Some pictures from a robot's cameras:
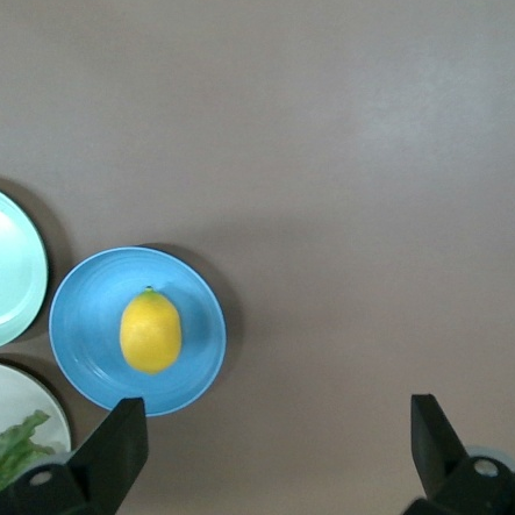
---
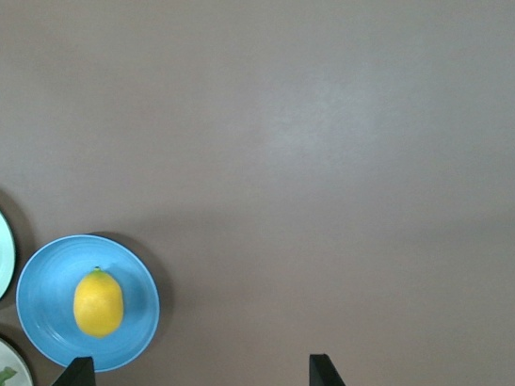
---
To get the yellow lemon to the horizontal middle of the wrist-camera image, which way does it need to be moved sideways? right
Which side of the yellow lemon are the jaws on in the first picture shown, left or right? right
